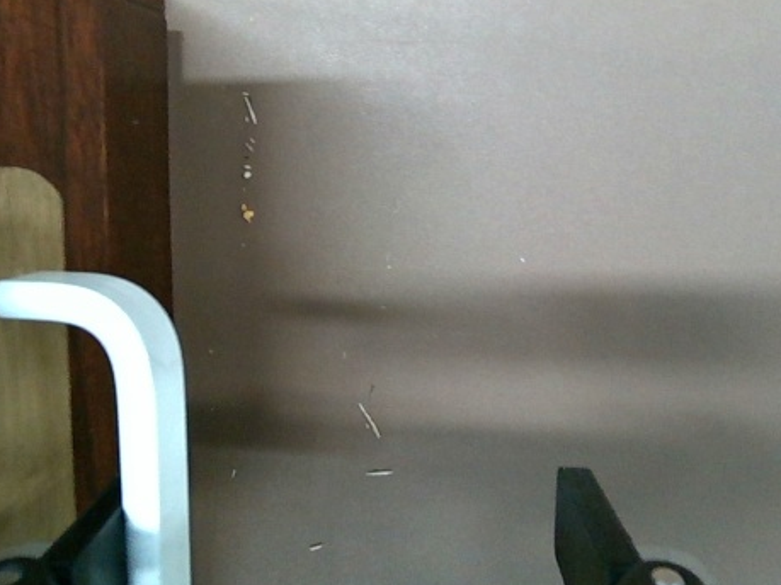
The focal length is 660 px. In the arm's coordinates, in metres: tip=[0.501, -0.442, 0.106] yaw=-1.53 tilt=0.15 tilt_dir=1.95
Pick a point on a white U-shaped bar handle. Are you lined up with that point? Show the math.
White U-shaped bar handle: pixel (111, 308)
Going straight down, the gripper lands at: (419, 344)
Offset right in the image ≈ -0.037 m
Offset up in the image ≈ 0.055 m
Image right, in the arm's axes = (cos(yaw), sin(yaw)) = (cos(-1.53), sin(-1.53)) = (0.041, -0.999)
Image up, in the arm's axes = (-sin(yaw), cos(yaw)) = (0.999, 0.041)
Move = offset right * image right + offset up * image up = -0.037 * (0.041, -0.999) + 0.055 * (0.999, 0.041) = (0.053, 0.039) m
Target = tip + move = (0.501, -0.442) + (0.053, 0.039) = (0.554, -0.403) m
Length of the move = sqrt(0.053^2 + 0.039^2) = 0.066 m
Lined up (within 0.02 m)? 0.066 >= 0.02, so no
